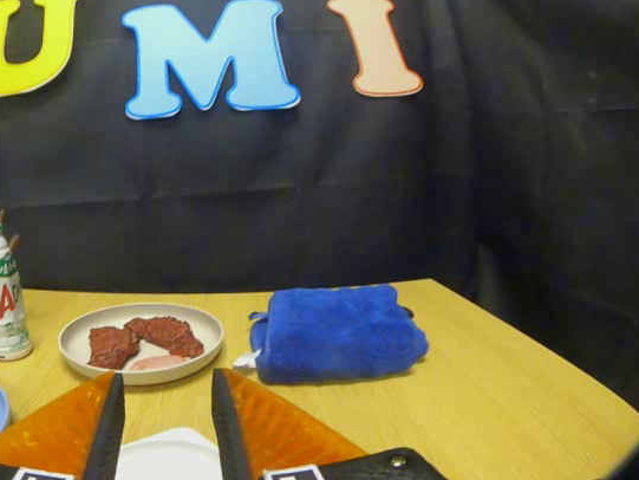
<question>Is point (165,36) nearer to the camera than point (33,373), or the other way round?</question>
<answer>point (33,373)</answer>
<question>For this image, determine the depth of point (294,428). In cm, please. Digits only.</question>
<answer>10.3</answer>
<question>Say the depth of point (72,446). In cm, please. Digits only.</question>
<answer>7.2</answer>
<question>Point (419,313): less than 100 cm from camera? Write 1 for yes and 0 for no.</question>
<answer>1</answer>
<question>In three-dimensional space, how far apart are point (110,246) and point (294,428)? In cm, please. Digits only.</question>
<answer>67.8</answer>
